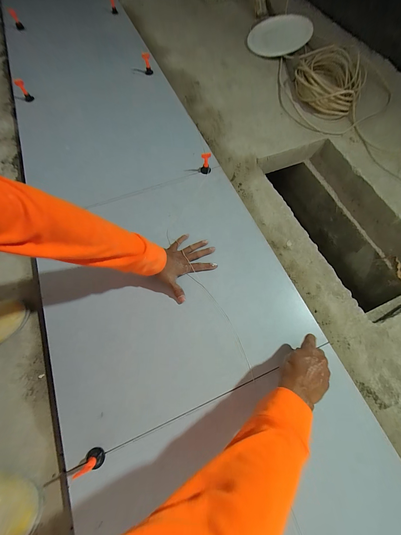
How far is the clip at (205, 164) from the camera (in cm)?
68.2
